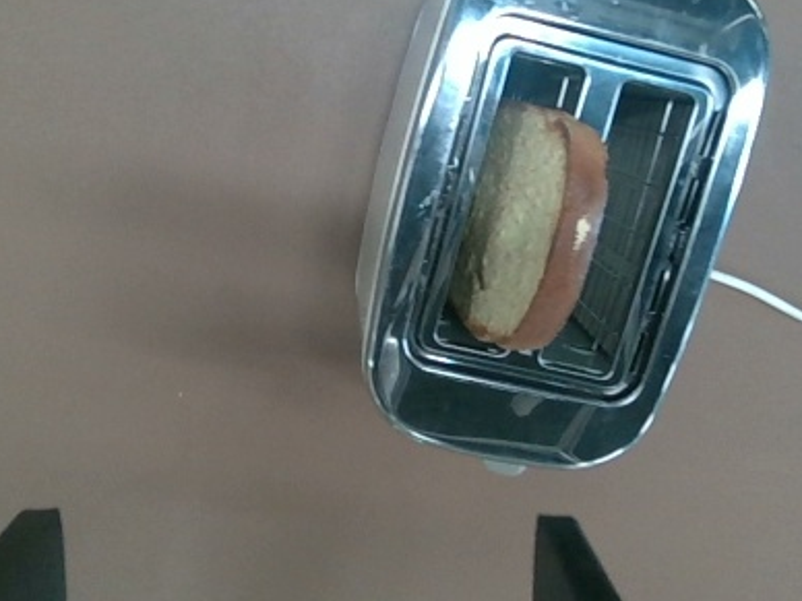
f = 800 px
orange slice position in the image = not in frame
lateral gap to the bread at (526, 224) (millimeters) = right: 83
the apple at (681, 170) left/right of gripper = not visible
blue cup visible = no
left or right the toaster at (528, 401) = right
